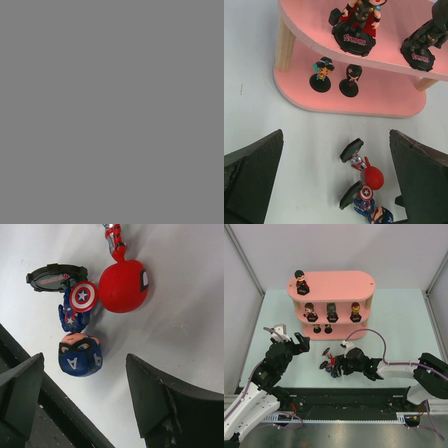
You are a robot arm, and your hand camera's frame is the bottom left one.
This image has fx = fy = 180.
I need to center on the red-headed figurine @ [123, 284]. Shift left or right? right
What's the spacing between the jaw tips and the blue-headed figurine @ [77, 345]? roughly 1.4 centimetres
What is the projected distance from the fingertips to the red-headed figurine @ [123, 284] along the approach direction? Looks like 3.5 centimetres.
